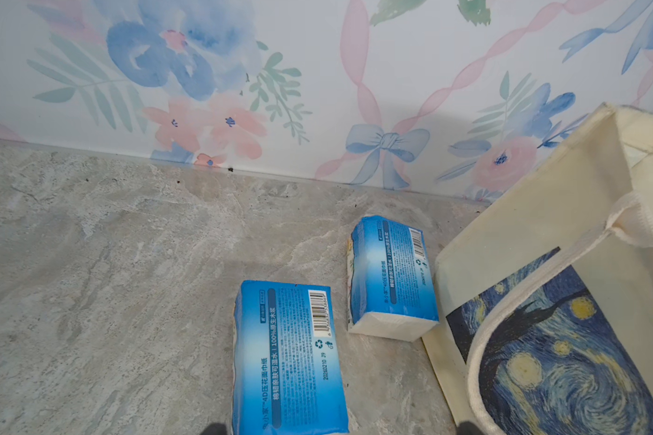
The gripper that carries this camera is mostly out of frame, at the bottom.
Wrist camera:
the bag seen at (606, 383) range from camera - 0.248 m
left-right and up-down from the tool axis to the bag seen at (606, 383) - right: 0.208 m and down: 0.108 m
